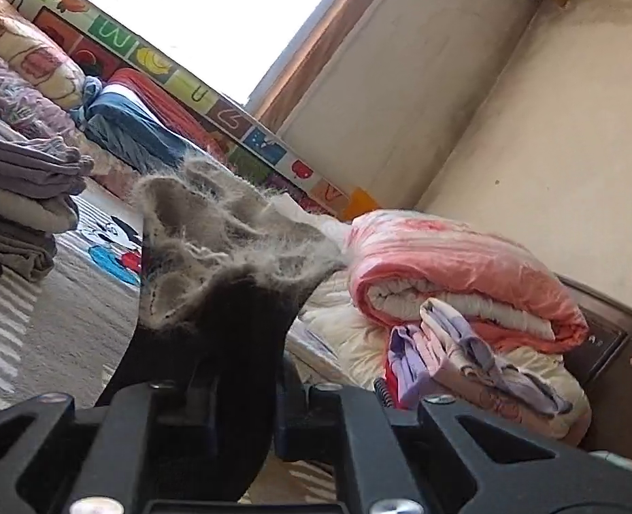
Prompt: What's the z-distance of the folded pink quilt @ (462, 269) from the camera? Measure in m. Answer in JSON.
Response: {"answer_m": 1.11}

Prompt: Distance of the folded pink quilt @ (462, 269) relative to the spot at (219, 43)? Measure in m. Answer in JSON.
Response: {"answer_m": 1.29}

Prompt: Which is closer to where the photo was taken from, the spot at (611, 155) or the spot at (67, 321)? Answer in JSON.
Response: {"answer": "spot at (67, 321)"}

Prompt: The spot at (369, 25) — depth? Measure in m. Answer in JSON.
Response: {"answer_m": 1.91}

